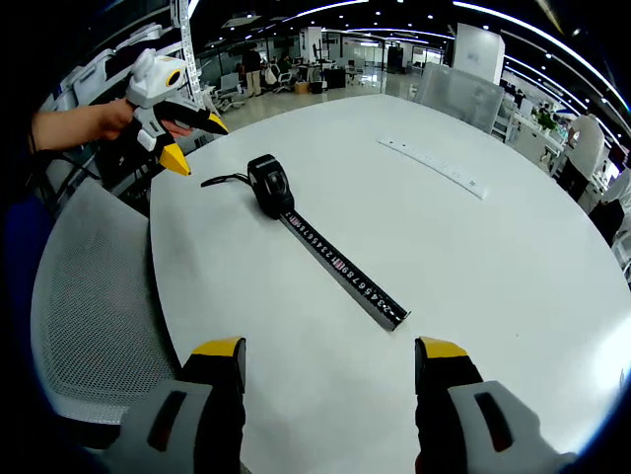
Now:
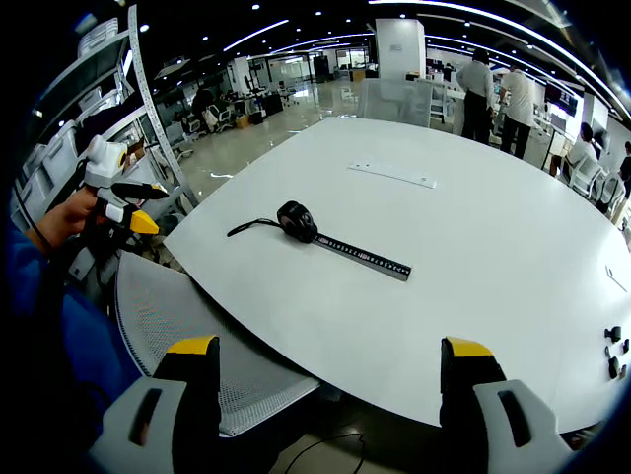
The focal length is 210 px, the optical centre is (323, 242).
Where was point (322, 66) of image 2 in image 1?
[396, 57]
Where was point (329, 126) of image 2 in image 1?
[378, 101]
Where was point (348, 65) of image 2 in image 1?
[422, 64]
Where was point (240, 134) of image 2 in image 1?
[295, 99]
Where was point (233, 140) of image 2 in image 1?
[287, 103]
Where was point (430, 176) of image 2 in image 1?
[481, 182]
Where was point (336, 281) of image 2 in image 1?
[282, 289]
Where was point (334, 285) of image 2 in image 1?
[276, 294]
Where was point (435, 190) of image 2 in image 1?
[483, 201]
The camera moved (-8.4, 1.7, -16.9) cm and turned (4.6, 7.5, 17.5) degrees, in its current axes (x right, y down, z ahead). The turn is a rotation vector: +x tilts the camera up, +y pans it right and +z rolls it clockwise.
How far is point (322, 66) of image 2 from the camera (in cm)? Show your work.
Same point in image 1: (396, 57)
Lens distortion: too large to triangulate
Estimated depth ≈ 512.1 cm
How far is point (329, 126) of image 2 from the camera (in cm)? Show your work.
Same point in image 1: (378, 101)
Lens distortion: too large to triangulate
Estimated depth ≈ 102.1 cm
